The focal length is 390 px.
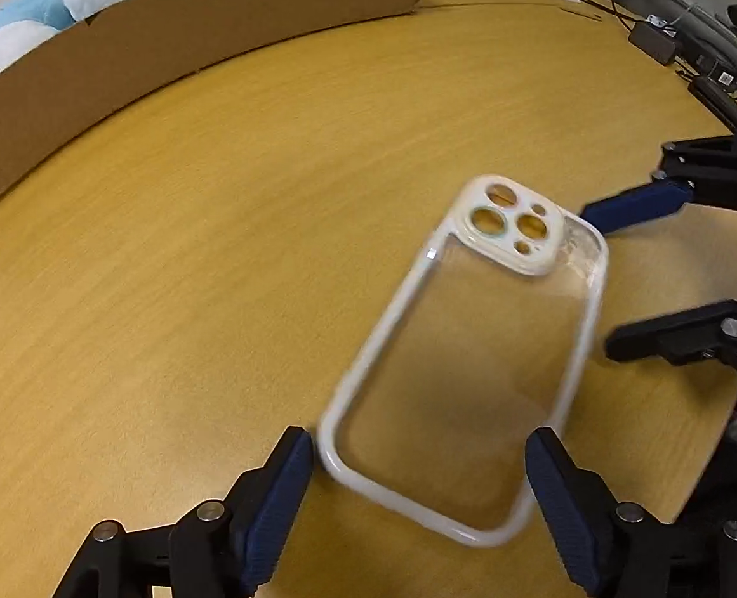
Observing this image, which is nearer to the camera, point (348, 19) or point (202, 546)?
point (202, 546)

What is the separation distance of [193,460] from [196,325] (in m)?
0.059

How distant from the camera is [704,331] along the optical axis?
111mm

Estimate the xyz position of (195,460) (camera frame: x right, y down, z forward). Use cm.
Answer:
(-7.2, 6.3, 13.6)

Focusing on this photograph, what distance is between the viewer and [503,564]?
0.388 ft

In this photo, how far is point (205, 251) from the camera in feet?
0.599

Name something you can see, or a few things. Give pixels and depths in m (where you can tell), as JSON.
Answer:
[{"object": "round wooden table", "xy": [168, 273], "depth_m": 0.177}, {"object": "cardboard box", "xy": [168, 58], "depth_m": 0.229}, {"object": "power adapter", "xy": [651, 39], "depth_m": 0.336}, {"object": "clear phone case", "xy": [460, 350]}]

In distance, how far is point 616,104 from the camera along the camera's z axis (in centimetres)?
27.0

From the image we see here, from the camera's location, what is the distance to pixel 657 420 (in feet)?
0.469

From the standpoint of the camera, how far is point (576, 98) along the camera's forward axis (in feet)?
0.870

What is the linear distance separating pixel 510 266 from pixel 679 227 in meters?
0.153

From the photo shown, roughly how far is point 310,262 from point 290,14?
23.9 centimetres

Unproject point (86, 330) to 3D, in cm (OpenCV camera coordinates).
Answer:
(-14.7, 1.2, 16.1)

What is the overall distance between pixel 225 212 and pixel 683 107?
473 mm

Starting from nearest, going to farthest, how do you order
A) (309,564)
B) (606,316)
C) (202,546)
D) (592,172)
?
(202,546) < (309,564) < (606,316) < (592,172)

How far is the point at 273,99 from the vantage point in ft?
0.799

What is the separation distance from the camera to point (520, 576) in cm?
11.5
